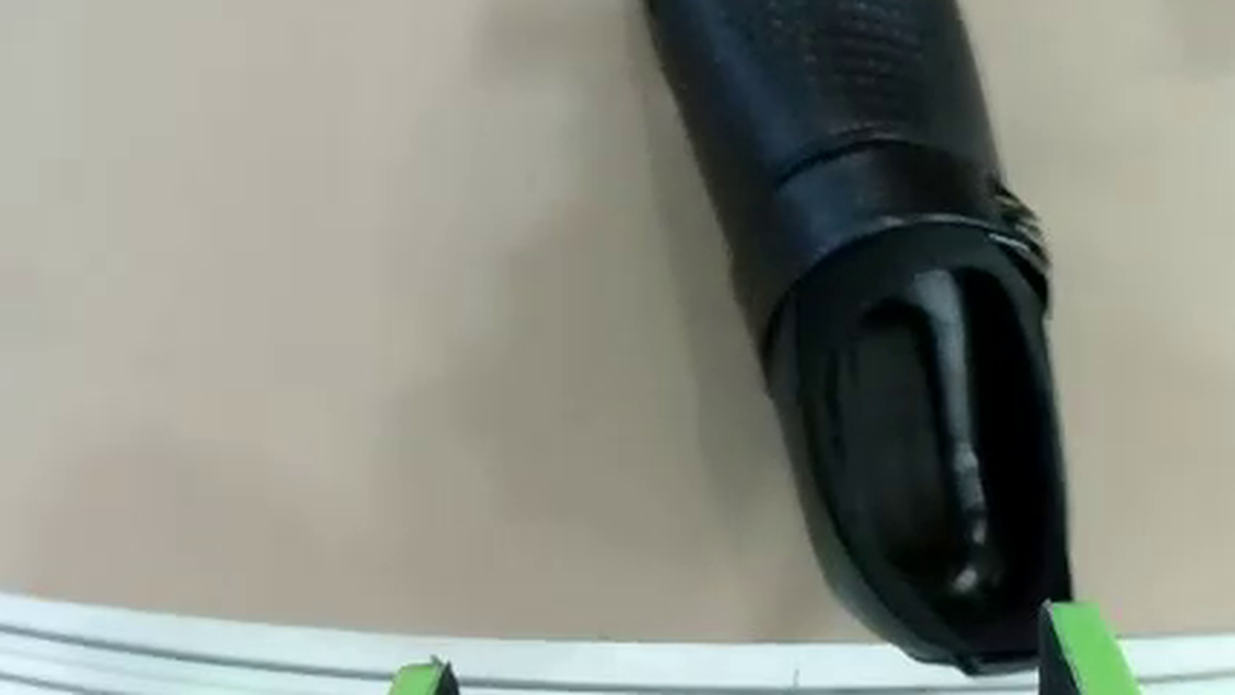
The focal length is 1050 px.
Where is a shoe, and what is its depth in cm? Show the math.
Position in the image: (809, 38)
Edges: (725, 227), (991, 142)
Apparent size = √((991 − 725)² + (227 − 142)²) = 279 px
Physical size ≈ 7.1 cm
Depth = focal length × physical size / apparent size = 1050 × 7.1 / 279 = 26.7 cm
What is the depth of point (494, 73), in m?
0.290
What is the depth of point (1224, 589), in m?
0.379
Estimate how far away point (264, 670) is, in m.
0.466
